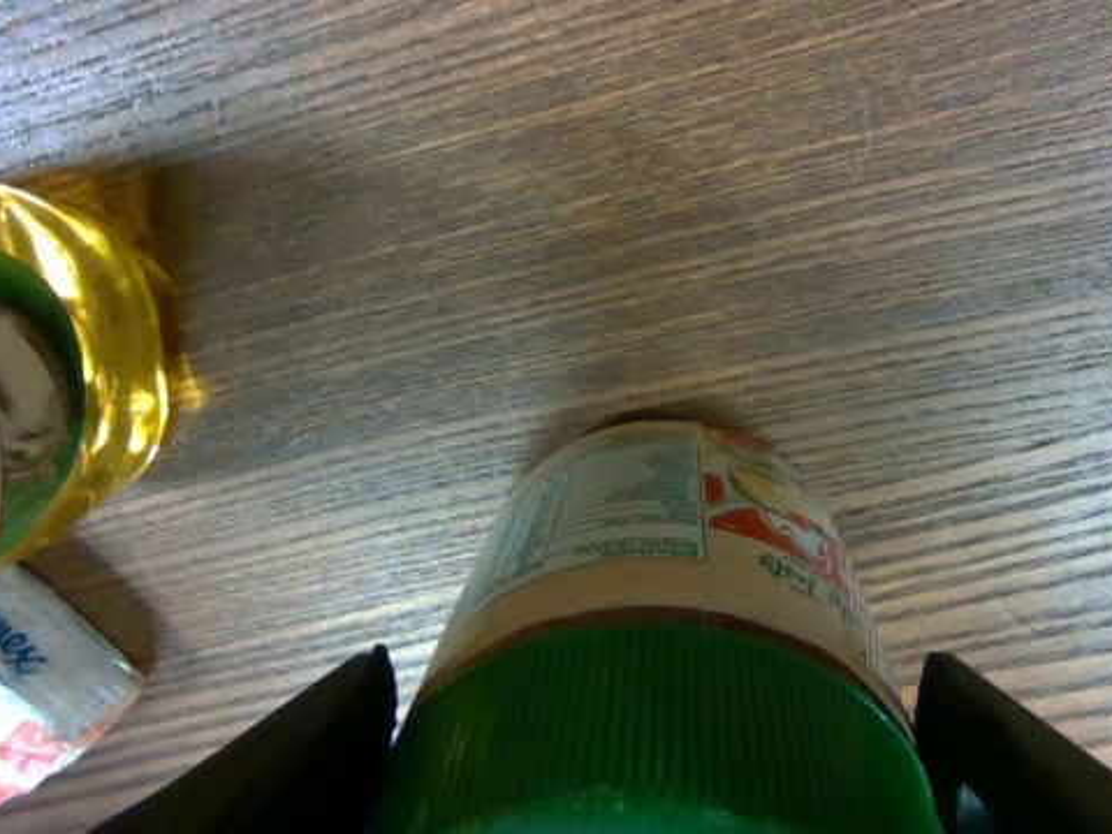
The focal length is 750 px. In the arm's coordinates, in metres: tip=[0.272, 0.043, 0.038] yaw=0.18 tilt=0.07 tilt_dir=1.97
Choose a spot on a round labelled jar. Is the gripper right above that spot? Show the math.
Round labelled jar: at (656, 696)
Spot straight below the gripper: (658, 501)
Offset right in the picture ≈ 0.001 m
Offset up in the picture ≈ 0.017 m (measured parallel to the ground, though from here the point appears below the landing spot)
Picture right, in the arm's axes = (cos(yaw), sin(yaw)) = (cos(0.18), sin(0.18)) = (0.984, 0.179)
Picture up, in the arm's axes = (-sin(yaw), cos(yaw)) = (-0.179, 0.984)
Move = offset right · picture right + offset up · picture up = 0.001 · (0.984, 0.179) + 0.017 · (-0.179, 0.984) = (-0.002, 0.017) m
New position = tip + move = (0.272, 0.043) + (-0.002, 0.017) = (0.270, 0.060) m
Length of the move = √((-0.002)² + 0.017²) = 0.017 m
Lined up (within 0.02 m)? 0.017 < 0.02, so yes
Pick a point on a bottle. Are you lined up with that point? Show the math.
Bottle: at (45, 408)
Spot straight below the gripper: (658, 501)
Offset right in the picture ≈ -0.091 m
Offset up in the picture ≈ 0.028 m
Picture right, in the arm's axes = (cos(yaw), sin(yaw)) = (cos(0.18), sin(0.18)) = (0.984, 0.179)
Picture up, in the arm's axes = (-sin(yaw), cos(yaw)) = (-0.179, 0.984)
Move = offset right · picture right + offset up · picture up = -0.091 · (0.984, 0.179) + 0.028 · (-0.179, 0.984) = (-0.095, 0.011) m
New position = tip + move = (0.272, 0.043) + (-0.095, 0.011) = (0.177, 0.054) m
Length of the move = √((-0.095)² + 0.011²) = 0.096 m
Lined up (within 0.02 m)? 0.096 ≥ 0.02, so no
